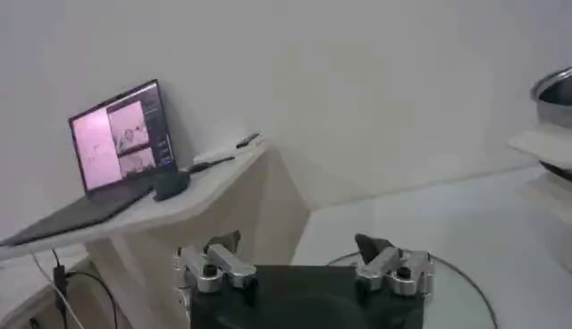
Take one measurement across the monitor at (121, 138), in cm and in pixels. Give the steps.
Physical size ≈ 23.6 cm
Endpoints: (111, 98), (132, 177)
Apparent size = √((132 - 111)² + (177 - 98)²) = 82 px
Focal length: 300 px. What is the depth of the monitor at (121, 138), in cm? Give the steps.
Distance from the camera = focal length × physical size / apparent size = 300 × 23.6 / 82 = 86.3 cm
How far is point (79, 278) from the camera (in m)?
1.049
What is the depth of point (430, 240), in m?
0.498
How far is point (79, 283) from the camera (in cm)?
105.3
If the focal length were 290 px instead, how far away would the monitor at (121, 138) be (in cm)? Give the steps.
Distance from the camera = focal length × physical size / apparent size = 290 × 23.6 / 82 = 83.5 cm
